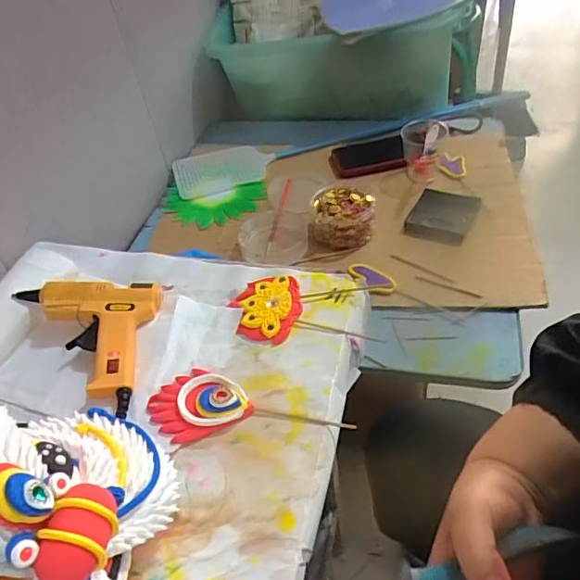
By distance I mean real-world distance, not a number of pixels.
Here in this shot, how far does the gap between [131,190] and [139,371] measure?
0.507 meters

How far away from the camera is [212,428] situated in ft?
1.449

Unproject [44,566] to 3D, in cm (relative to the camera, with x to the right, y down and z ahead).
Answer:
(-12.8, 14.4, 27.3)

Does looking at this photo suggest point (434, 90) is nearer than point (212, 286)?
No

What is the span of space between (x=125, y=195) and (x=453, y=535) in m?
0.777

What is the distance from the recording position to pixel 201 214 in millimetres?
913

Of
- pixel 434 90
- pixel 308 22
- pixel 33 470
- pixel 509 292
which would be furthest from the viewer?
pixel 308 22

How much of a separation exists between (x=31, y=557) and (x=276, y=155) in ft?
2.855

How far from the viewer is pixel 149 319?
53.1 cm

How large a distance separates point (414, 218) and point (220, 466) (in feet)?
1.775

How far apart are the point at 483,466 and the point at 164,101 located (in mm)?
942

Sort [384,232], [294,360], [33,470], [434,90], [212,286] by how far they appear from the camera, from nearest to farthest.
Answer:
[33,470]
[294,360]
[212,286]
[384,232]
[434,90]

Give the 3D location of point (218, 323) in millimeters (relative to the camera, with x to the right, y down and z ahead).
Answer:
(-72, 34, 524)

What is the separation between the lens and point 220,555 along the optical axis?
1.233 ft

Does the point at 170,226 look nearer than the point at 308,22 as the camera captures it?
Yes

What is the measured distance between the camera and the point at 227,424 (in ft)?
1.456

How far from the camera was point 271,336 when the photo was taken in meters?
0.499

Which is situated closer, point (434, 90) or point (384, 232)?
point (384, 232)

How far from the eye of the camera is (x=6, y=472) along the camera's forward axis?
0.276m

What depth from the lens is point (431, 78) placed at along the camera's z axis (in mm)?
1031

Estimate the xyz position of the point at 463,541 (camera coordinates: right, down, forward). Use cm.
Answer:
(9.9, 14.4, 29.9)

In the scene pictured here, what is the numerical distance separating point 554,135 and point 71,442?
85.04 inches

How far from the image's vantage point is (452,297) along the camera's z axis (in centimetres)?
71.4
